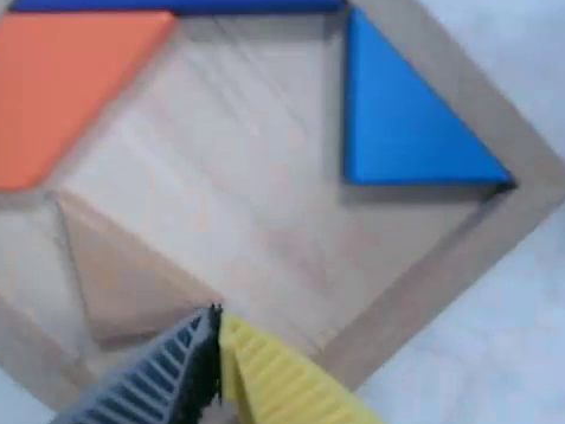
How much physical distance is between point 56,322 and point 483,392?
110 mm

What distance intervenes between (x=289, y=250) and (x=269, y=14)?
2.12 inches

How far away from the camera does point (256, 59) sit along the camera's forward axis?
0.122 meters

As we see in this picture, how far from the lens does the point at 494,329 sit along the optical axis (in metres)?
0.137

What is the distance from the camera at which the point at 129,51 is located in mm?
114

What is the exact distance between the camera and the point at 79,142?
0.123m

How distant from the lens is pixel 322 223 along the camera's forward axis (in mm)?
129

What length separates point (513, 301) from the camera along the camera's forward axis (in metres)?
0.136

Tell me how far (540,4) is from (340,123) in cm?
5.1

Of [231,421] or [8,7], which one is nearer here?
[8,7]

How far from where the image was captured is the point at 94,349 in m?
0.131

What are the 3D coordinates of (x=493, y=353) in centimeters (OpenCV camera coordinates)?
(5.3, 3.6, 13.8)

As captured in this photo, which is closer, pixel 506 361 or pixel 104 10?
pixel 104 10

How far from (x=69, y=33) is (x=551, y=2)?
0.106 m

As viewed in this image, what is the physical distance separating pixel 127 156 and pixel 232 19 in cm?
3.9

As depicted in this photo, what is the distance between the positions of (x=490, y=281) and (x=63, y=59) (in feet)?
0.366

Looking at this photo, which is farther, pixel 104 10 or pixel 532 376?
pixel 532 376

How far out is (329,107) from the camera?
0.124 meters

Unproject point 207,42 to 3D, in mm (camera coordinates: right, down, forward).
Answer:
(-17, -38, 121)

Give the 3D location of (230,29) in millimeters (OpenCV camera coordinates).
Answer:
(-12, -41, 121)

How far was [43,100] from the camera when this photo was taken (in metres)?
0.115
